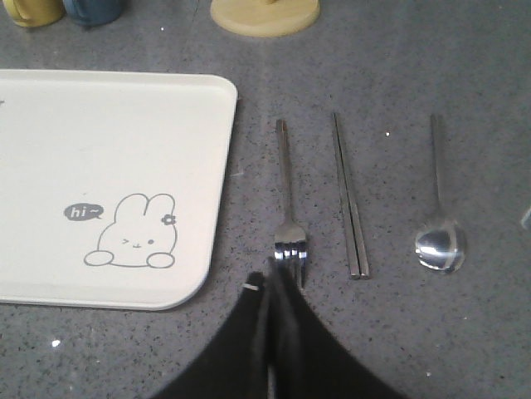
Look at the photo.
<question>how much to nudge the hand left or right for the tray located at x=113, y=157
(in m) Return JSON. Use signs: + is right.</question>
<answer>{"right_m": -0.143}</answer>
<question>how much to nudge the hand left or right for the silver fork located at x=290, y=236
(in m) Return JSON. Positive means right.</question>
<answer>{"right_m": 0.017}</answer>
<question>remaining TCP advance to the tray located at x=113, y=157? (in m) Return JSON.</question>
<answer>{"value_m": 0.265}</answer>
